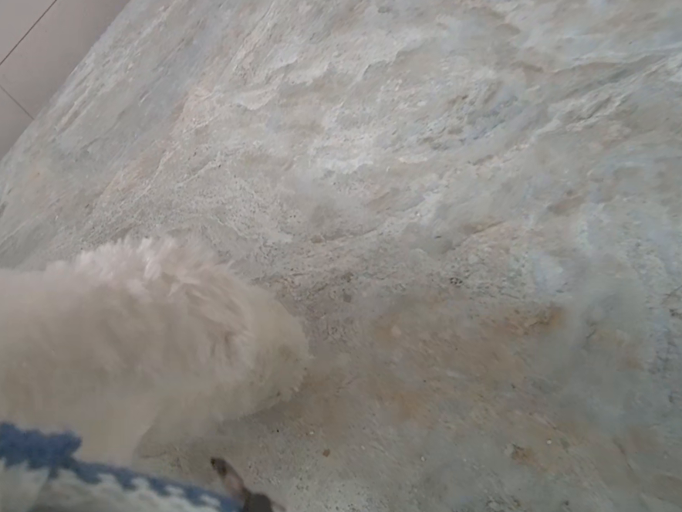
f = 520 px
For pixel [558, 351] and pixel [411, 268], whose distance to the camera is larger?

Pixel [411, 268]

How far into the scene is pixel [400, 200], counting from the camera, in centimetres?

33.5 centimeters

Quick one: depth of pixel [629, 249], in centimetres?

28.4 centimeters

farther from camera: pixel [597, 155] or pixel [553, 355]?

Pixel [597, 155]

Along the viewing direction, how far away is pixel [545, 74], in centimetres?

35.0 centimeters

